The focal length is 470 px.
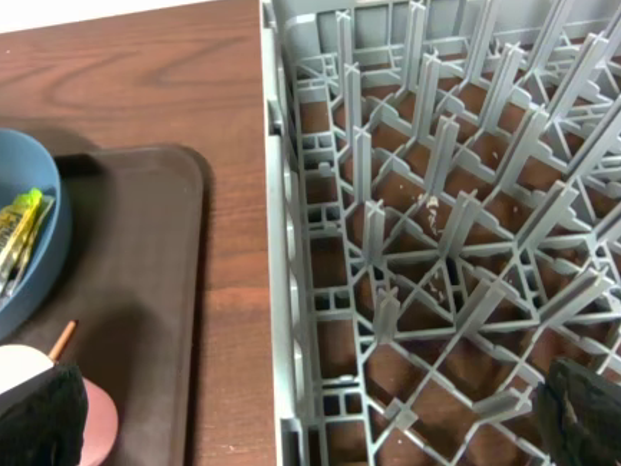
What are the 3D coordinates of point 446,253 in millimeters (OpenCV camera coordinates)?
(91, 14, 314)

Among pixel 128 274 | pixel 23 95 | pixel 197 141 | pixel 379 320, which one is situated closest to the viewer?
pixel 379 320

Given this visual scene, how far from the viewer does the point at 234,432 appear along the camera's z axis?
0.300 m

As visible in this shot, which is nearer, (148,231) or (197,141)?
(148,231)

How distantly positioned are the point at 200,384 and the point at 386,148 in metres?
0.228

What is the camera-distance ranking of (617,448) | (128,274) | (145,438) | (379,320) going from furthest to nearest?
(128,274)
(145,438)
(379,320)
(617,448)

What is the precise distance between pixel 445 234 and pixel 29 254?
0.307m

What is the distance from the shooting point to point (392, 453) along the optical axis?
283 mm

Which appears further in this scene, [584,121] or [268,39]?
[584,121]

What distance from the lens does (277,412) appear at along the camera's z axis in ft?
0.682

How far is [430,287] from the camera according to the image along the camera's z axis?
0.316 m

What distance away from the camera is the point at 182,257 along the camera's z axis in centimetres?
35.7

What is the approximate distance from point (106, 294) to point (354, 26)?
29.7cm

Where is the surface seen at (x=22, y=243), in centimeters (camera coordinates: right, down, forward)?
(-21.7, 0.8, 34.5)

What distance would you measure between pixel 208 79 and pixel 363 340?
0.287 metres

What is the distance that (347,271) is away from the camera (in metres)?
0.324

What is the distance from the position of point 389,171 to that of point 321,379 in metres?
0.167

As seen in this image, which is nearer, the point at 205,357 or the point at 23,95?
the point at 205,357

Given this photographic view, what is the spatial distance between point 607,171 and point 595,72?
0.329ft

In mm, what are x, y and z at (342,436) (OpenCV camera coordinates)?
(19, 125, 285)

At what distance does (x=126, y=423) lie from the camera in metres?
0.307

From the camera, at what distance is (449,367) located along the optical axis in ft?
0.982

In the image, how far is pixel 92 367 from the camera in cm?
32.5
